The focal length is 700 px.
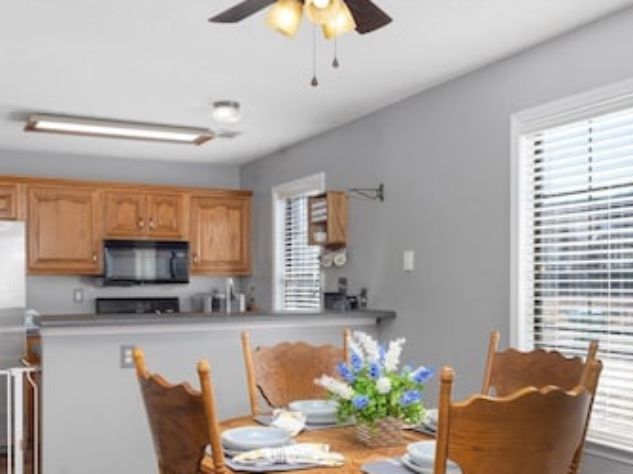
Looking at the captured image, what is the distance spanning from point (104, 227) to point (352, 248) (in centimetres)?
236

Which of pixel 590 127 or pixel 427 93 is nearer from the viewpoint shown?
pixel 590 127

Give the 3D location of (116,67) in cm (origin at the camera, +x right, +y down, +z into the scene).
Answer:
(-108, -91, 379)

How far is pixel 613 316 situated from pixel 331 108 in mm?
2328

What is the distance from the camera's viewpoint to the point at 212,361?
158 inches

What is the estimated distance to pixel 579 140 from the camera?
3.42 m

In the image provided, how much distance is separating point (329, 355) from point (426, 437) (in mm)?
737

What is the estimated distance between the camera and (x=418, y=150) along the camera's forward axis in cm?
437

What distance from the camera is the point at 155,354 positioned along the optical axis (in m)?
3.84

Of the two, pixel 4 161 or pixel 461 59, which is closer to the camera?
pixel 461 59

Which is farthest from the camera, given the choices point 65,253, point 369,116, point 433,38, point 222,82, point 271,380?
point 65,253

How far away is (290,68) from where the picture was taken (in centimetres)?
393

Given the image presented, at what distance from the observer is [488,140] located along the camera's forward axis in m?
3.85

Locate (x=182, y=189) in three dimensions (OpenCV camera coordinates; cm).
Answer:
(-123, -42, 635)

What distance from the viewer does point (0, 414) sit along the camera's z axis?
4995 mm

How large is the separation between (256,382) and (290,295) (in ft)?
10.3

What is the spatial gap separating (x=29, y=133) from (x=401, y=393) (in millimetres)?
4120

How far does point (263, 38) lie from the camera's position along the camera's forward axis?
3448mm

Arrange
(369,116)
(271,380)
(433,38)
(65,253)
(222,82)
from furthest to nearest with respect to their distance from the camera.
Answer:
(65,253), (369,116), (222,82), (433,38), (271,380)

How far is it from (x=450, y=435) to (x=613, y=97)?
211 cm

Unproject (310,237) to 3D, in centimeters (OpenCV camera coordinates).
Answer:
(-5, 1, 511)

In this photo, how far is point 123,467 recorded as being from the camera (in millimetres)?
3715
